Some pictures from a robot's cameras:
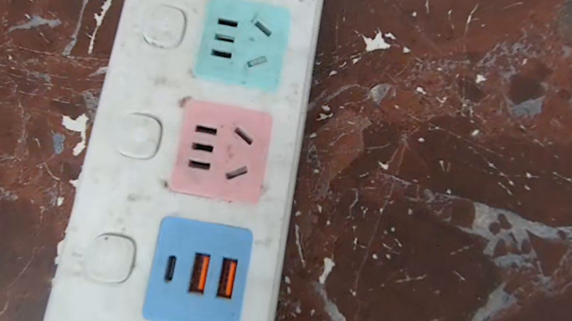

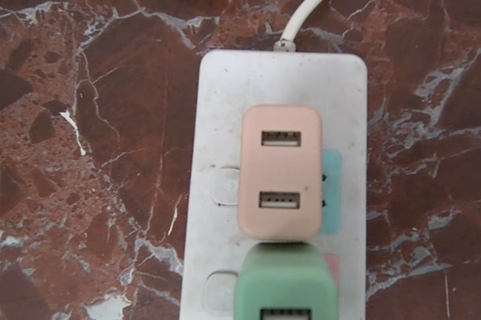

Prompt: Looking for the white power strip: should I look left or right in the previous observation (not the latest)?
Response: Left.

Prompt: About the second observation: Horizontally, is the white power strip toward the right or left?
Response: Right.

